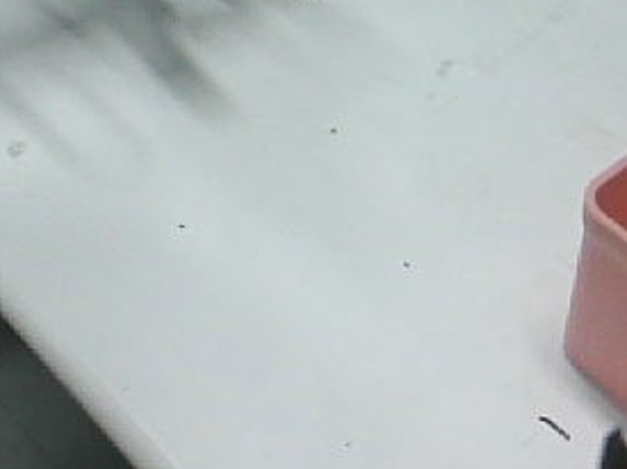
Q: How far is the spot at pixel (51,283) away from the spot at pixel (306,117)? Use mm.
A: 156 millimetres.
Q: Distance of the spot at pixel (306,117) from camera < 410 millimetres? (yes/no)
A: No.
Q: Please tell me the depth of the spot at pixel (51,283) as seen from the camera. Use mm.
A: 507 millimetres.
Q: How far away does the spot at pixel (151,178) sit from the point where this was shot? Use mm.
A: 546 millimetres.
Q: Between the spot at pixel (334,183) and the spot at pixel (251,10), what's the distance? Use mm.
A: 130 millimetres.
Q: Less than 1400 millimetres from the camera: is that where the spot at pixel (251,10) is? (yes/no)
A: Yes.
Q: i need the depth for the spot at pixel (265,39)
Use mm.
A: 609 millimetres.
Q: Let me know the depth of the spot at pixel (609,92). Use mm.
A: 592 millimetres.
